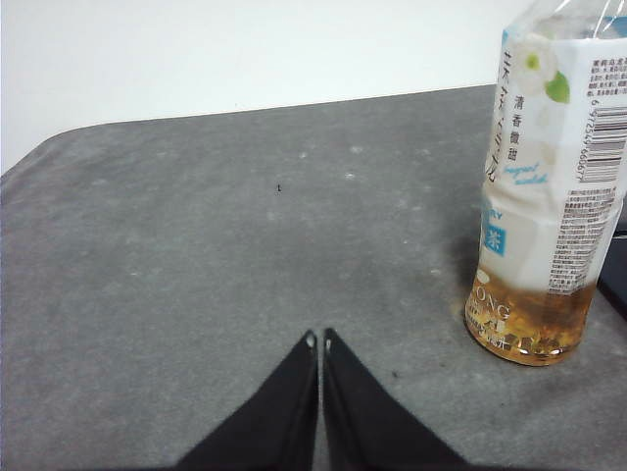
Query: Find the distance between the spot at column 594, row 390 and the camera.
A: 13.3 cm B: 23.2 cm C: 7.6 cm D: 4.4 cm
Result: B: 23.2 cm
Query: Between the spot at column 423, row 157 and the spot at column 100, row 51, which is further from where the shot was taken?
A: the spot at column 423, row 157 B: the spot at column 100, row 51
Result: B: the spot at column 100, row 51
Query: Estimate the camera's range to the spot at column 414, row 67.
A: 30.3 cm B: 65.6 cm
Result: B: 65.6 cm
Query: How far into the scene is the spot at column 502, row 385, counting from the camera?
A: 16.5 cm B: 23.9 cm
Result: B: 23.9 cm
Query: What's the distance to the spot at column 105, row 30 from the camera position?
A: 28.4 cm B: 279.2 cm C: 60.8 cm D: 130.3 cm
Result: C: 60.8 cm
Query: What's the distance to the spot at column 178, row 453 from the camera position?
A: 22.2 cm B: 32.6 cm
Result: A: 22.2 cm
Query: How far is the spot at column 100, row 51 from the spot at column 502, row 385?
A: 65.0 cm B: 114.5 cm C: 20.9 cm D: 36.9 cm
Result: A: 65.0 cm
